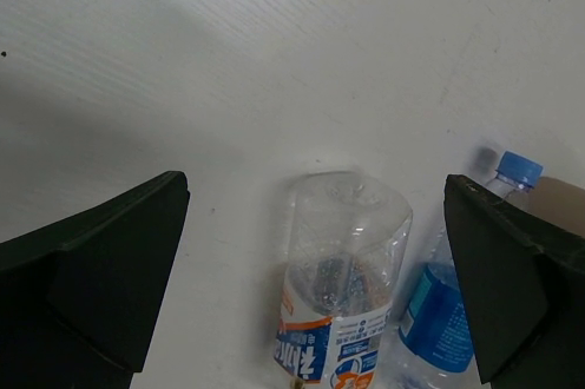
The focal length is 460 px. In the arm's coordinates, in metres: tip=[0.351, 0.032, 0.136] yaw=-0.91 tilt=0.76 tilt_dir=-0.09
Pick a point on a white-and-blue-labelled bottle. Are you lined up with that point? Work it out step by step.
White-and-blue-labelled bottle: pixel (336, 292)
Where the gripper would land if it went straight down: (194, 94)
Offset right in the picture ≈ 0.055 m
Offset up in the picture ≈ -0.116 m
Picture right, in the arm's axes = (cos(yaw), sin(yaw)) = (cos(-0.91), sin(-0.91)) = (0.614, -0.790)
Picture up, in the arm's axes = (-sin(yaw), cos(yaw)) = (0.790, 0.614)
Move = offset right * picture right + offset up * picture up = 0.055 * (0.614, -0.790) + (-0.116) * (0.790, 0.614) = (-0.058, -0.115) m
Goal = tip + move = (0.351, 0.032) + (-0.058, -0.115) = (0.293, -0.083) m
Distance to move = sqrt((-0.058)^2 + (-0.115)^2) = 0.129 m
Lined up (within 0.02 m)? 0.129 >= 0.02, so no
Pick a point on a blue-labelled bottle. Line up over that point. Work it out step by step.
Blue-labelled bottle: pixel (445, 310)
Where the gripper would land if it went straight down: (194, 94)
Offset right in the picture ≈ 0.164 m
Offset up in the picture ≈ -0.190 m
Picture right, in the arm's axes = (cos(yaw), sin(yaw)) = (cos(-0.91), sin(-0.91)) = (0.614, -0.790)
Picture up, in the arm's axes = (-sin(yaw), cos(yaw)) = (0.790, 0.614)
Move = offset right * picture right + offset up * picture up = 0.164 * (0.614, -0.790) + (-0.190) * (0.790, 0.614) = (-0.049, -0.246) m
Goal = tip + move = (0.351, 0.032) + (-0.049, -0.246) = (0.302, -0.214) m
Distance to move = sqrt((-0.049)^2 + (-0.246)^2) = 0.251 m
Lined up before moving (within 0.02 m)? 0.251 >= 0.02, so no
